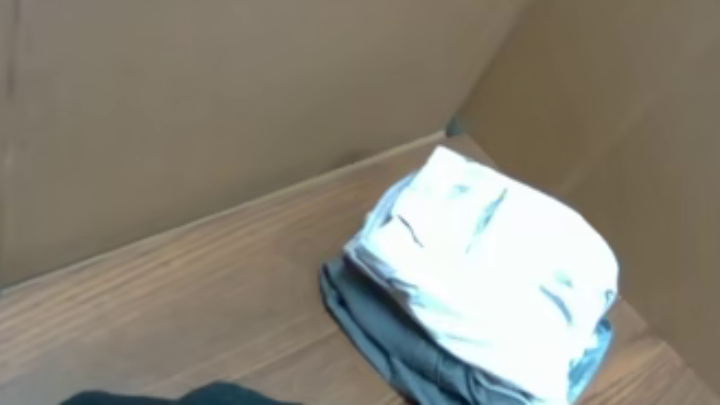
(1) What is the depth value of the point at column 342, row 322 in cm?
Solution: 71.4cm
(2) Does the camera see the point at column 202, row 336 from a shorter distance than the point at column 664, row 342?
Solution: yes
(3) What's nearer the camera in this picture, the point at column 478, row 272 or the point at column 668, row 281?
Solution: the point at column 478, row 272
(4) What's the distance between the point at column 478, row 272 and the point at column 283, row 371 in cm?
Solution: 21.8cm
(5) the camera and the point at column 283, row 371 less than 160cm apart?
Solution: yes
(6) What distance separates the point at column 202, row 336 from the point at column 664, row 342 in cm?
Solution: 62.7cm
(7) What's the distance to the point at column 248, row 38 from the camera position in cm?
Solution: 59.3cm
